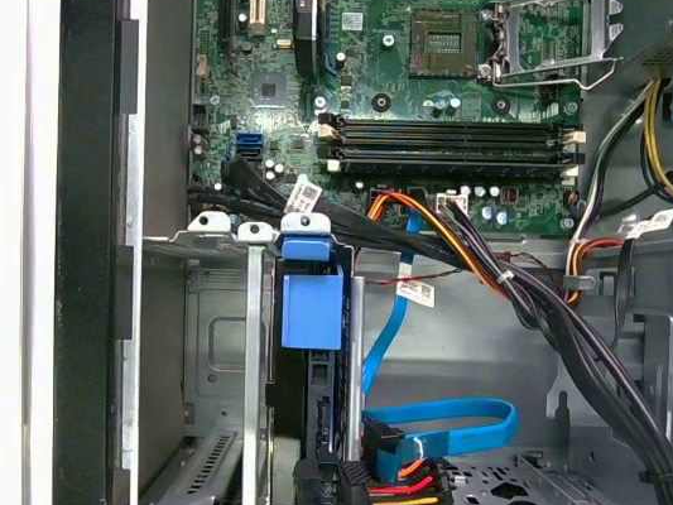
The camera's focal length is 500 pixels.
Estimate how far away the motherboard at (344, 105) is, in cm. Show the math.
Physical span ~ 24.4 cm
Opposite edges: (193, 103), (580, 109)
Span in the image = sqrt((580 - 193)**2 + (109 - 103)**2) = 387 px
Distance from the camera = focal length * physical span / span in the image = 500 * 24.4 / 387 = 31.5 cm
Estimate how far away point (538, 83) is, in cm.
30.6
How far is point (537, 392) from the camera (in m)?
0.33
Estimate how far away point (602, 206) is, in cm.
32.2
